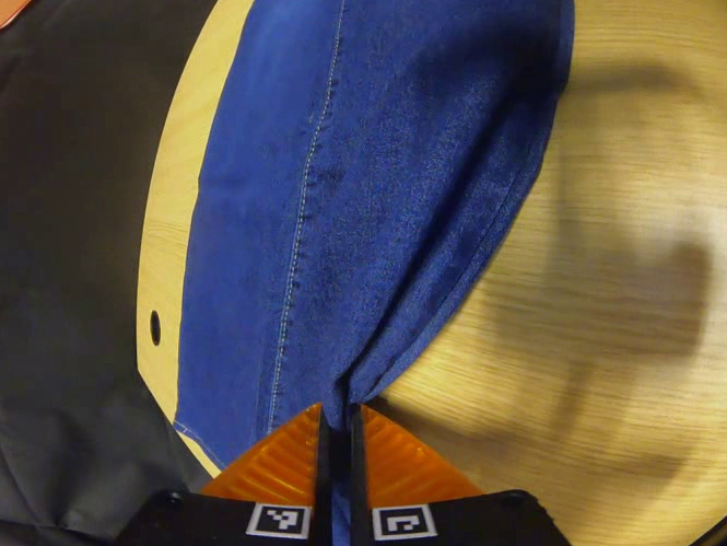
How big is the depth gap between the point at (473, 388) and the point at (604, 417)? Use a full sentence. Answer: Subtracting the depth of the point at (604, 417) from that of the point at (473, 388) gives 3.8 centimeters.
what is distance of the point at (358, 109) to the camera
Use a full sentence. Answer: The point at (358, 109) appears at a camera distance of 17.3 centimeters.
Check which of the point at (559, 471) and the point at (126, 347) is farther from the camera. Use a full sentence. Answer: Between the point at (559, 471) and the point at (126, 347), the object deeper in the scene is the point at (126, 347).
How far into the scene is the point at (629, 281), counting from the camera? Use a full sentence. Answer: The point at (629, 281) sits 9.5 centimeters from the camera.
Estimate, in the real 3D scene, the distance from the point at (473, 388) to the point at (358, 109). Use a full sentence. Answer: The point at (473, 388) and the point at (358, 109) sit about 16.8 centimeters from each other.
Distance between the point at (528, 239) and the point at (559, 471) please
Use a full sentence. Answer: Between the point at (528, 239) and the point at (559, 471), the distance is 10.8 centimeters.
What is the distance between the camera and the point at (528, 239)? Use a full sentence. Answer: The point at (528, 239) is at a depth of 12.2 centimeters.
